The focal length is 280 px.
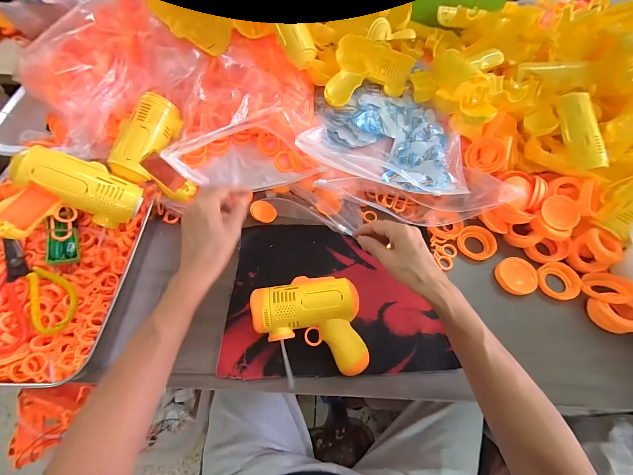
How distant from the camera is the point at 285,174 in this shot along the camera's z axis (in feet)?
1.485

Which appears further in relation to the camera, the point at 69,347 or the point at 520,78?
the point at 520,78

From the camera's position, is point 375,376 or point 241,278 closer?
point 375,376

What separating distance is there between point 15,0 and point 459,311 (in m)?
1.099

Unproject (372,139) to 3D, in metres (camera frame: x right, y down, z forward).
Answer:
(0.091, -0.162, 0.456)

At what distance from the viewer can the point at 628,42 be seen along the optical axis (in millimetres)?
438

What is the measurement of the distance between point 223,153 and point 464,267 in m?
0.439

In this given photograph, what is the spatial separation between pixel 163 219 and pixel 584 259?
0.688 meters

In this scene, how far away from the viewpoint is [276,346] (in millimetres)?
369

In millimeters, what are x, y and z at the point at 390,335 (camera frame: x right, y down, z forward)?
(104, 138, 391)

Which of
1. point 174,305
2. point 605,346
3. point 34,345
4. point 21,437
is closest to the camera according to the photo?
point 174,305

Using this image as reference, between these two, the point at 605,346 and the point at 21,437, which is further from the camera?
the point at 21,437

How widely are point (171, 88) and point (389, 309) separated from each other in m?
0.474

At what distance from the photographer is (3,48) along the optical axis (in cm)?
72.5

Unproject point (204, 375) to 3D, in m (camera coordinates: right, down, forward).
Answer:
(-0.143, 0.176, 0.352)

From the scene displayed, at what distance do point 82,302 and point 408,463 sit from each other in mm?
525

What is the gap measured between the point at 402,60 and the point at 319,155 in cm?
22.9

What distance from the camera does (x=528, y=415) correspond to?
262mm

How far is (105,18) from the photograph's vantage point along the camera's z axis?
435 mm

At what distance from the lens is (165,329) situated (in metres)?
0.277

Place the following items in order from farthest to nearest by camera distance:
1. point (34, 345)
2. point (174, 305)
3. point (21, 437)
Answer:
point (21, 437) > point (34, 345) > point (174, 305)

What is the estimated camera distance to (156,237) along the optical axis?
1.488 ft

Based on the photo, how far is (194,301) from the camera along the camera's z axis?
0.968 ft
